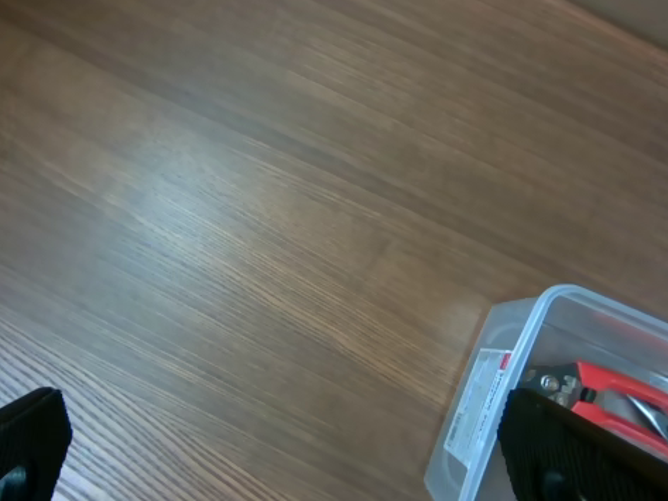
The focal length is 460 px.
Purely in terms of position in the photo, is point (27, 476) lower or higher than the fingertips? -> lower
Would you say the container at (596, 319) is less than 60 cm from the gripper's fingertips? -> yep
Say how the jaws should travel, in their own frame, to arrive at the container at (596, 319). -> right: 20.2 cm, down: 10.1 cm, forward: 17.7 cm
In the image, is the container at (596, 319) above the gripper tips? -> yep
